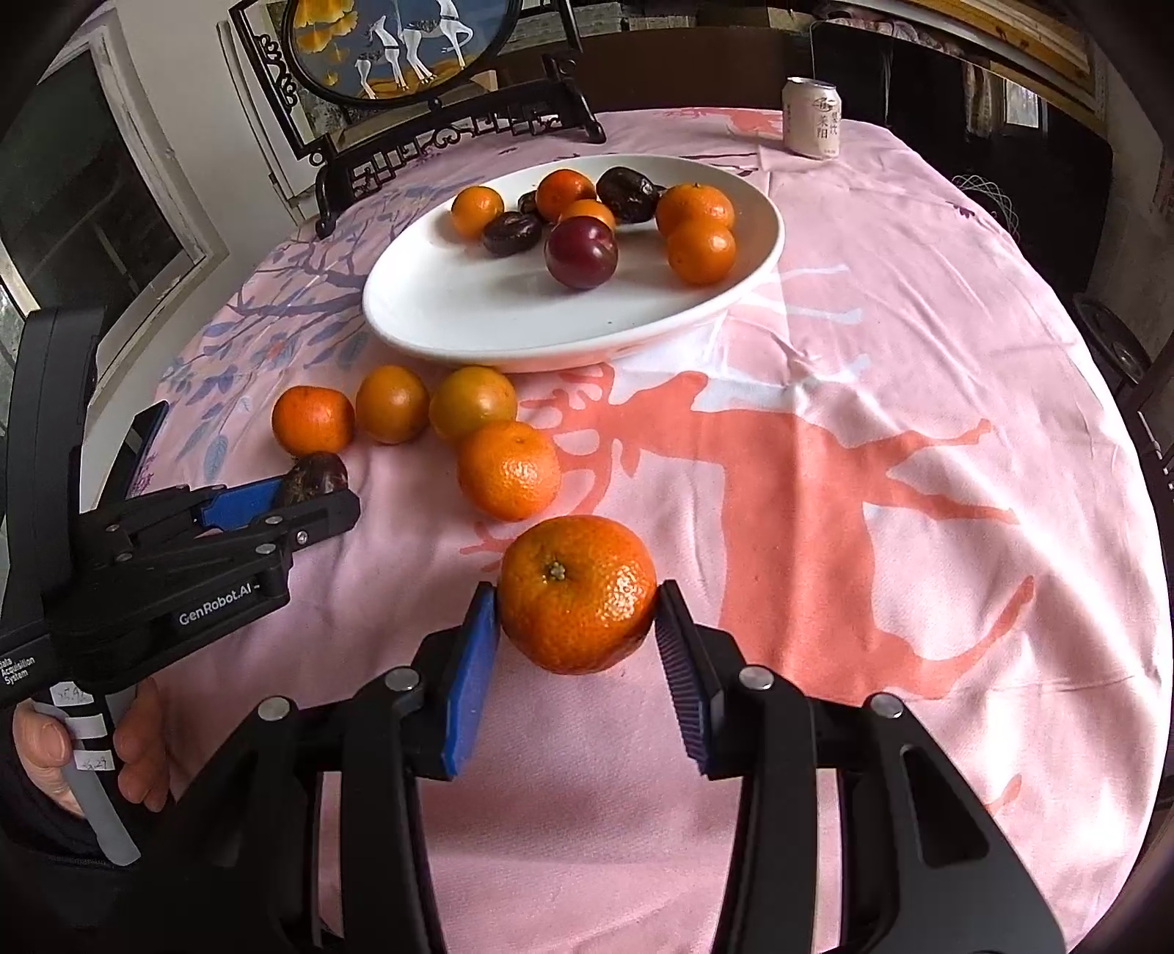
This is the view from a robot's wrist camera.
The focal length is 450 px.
Estimate how far from the lens the white plate at (450, 303) is. Report lengths in centimetres. 25.5 centimetres
How wide does the tangerine at (577, 591) measure (centimetres)? 4.0 centimetres
distance camera the pale drink can at (800, 127)
Report lengths in centimetres. 31.6 centimetres
Which is nearest the camera out of the dark fruit at (580, 246) and the tangerine at (577, 591)? The tangerine
Between the dark fruit at (580, 246) and the pale drink can at (800, 127), what's the distance (centimetres)? 35.0 centimetres
